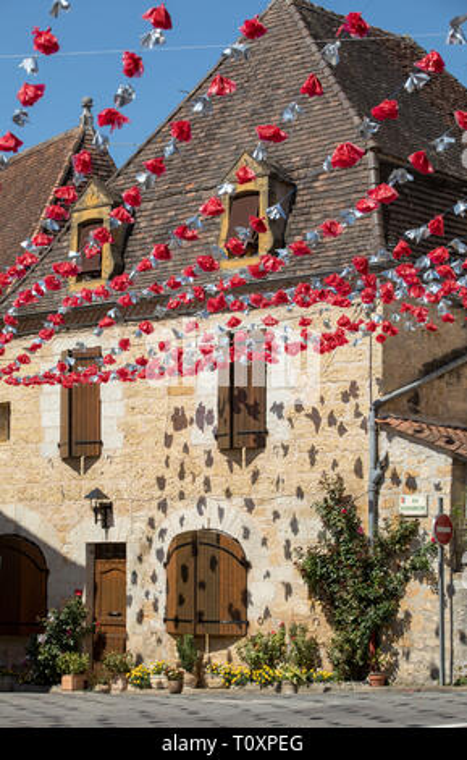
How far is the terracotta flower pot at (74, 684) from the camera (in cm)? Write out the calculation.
Edges: (60, 683), (85, 683)
True span ~ 37.6 cm
Apparent span = 85 - 60 = 25 px
Focal length ~ 1340 px
Distance = focal length * true span / apparent span = 1340 * 37.6 / 25 = 2015.4 cm
